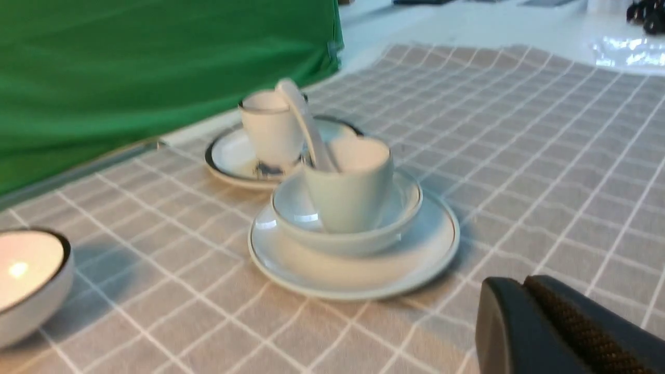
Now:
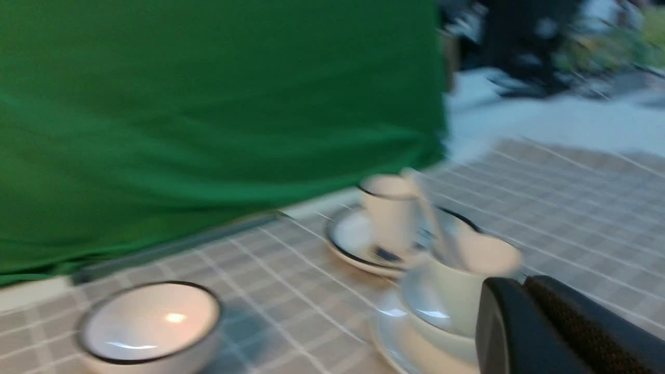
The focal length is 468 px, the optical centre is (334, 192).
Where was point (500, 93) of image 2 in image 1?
[394, 1]
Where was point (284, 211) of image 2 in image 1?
[163, 138]
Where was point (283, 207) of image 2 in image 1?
[162, 135]
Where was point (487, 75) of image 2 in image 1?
out of view
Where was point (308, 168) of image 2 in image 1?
[182, 89]
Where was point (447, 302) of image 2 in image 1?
[316, 205]
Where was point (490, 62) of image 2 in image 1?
out of view
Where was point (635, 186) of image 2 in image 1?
[514, 78]
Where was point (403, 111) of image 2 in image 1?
[284, 20]
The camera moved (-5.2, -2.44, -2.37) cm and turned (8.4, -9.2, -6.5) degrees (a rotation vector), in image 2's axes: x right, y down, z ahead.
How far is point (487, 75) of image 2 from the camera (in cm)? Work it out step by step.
In image 1: out of view, so can't triangulate
Depth ~ 186.8 cm
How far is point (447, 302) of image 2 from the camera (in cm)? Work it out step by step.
In image 1: (316, 205)
Lens distortion: small
Without the rotation = (316, 205) rotated by (-8.4, 9.2, 6.5) degrees = (386, 277)
Parallax in x = 386 - 447 = -61 px
Pixels from centre = 386 - 334 = 52 px
Depth = (focal length * move right - pixels from centre * move ahead) / parallax = (468 * (-5.2) - 52 * (-2.37)) / (-61) = (-2433.6 - (-123.24)) / (-61) = -2310.36 / (-61) = 37.9 cm
